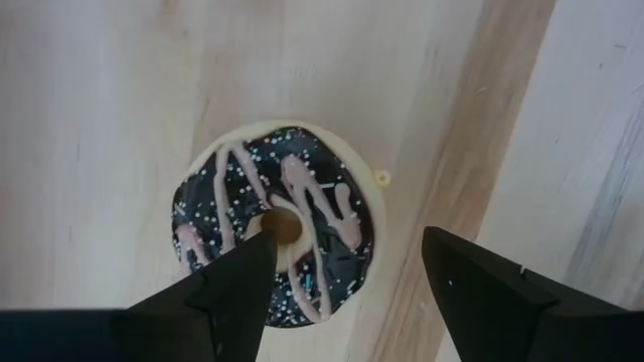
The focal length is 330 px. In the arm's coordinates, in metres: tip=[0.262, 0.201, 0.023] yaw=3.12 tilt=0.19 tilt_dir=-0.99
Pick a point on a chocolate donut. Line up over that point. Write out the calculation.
Chocolate donut: at (328, 229)
Where the gripper would land: (354, 238)
Offset right in the image: about -0.009 m
Offset up in the image: about 0.003 m
Image right, in the arm's axes = (cos(yaw), sin(yaw)) = (cos(3.12), sin(3.12)) = (-1.000, 0.022)
Image up, in the arm's axes = (-sin(yaw), cos(yaw)) = (-0.022, -1.000)
Move = offset right * image right + offset up * image up = -0.009 * (-1.000, 0.022) + 0.003 * (-0.022, -1.000) = (0.009, -0.003) m
Goal = tip + move = (0.262, 0.201) + (0.009, -0.003) = (0.271, 0.198) m
Length of the move = sqrt(0.009^2 + (-0.003)^2) = 0.009 m
Already lined up (within 0.02 m)? 0.009 < 0.02, so yes
